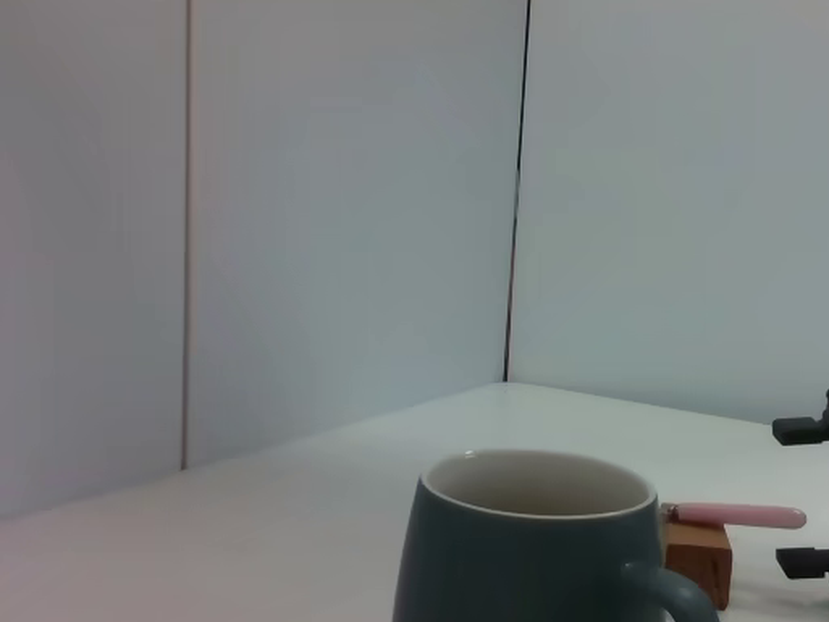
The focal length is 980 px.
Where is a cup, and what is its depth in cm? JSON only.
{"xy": [534, 592], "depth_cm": 28.5}
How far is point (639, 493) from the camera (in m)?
0.32
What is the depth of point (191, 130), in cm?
56.6
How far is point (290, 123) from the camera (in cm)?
63.5
